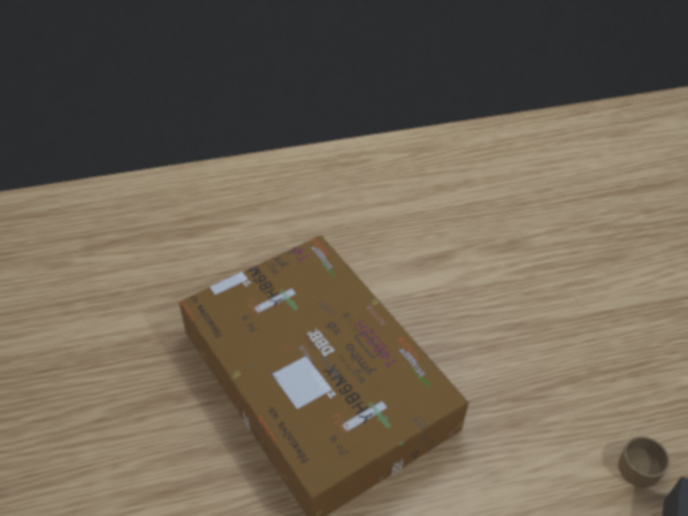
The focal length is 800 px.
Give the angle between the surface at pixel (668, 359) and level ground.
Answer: 0°
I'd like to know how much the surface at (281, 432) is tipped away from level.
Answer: 0°
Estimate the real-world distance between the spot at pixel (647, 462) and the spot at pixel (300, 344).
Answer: 10.5 inches
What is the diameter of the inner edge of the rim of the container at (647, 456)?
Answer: 1.1 inches
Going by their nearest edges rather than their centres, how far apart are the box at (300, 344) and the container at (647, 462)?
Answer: 4.5 inches
